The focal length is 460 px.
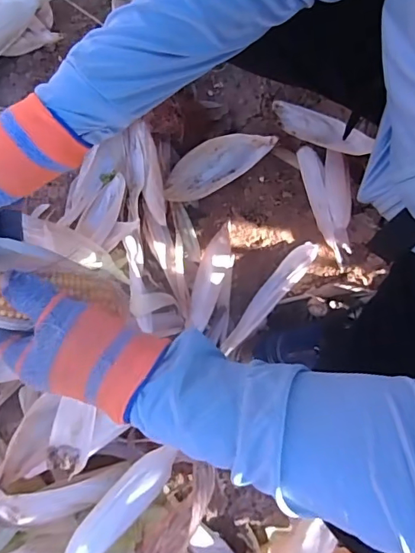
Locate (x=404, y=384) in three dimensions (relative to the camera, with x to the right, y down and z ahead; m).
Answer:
(0.130, 0.065, 0.326)

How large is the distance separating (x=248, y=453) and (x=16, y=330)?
182mm

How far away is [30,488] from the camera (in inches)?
28.68

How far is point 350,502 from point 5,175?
0.291m

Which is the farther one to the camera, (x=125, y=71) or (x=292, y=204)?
(x=292, y=204)

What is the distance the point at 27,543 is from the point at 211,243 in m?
0.477

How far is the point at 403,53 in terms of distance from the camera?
26.6 cm

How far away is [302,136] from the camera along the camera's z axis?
2.444 feet

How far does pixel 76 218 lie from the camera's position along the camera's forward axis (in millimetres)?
729

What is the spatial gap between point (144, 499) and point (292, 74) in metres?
0.579

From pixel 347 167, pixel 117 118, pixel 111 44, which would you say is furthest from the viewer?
pixel 347 167

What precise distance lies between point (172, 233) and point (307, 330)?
26.9cm

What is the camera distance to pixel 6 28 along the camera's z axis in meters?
0.672

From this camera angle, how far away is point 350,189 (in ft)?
2.417

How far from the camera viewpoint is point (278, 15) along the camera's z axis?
1.028 ft

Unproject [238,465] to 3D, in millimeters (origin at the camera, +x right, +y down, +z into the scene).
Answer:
(19, 107, 316)

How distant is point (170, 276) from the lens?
779mm

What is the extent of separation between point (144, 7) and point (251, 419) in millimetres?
276

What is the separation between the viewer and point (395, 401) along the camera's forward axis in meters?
0.315

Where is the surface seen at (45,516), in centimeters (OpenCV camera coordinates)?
(-20.9, 29.4, 70.1)

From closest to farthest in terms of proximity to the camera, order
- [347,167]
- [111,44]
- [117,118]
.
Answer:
[111,44] < [117,118] < [347,167]

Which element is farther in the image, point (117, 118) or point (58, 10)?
point (58, 10)

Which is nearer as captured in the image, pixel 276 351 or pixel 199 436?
pixel 199 436
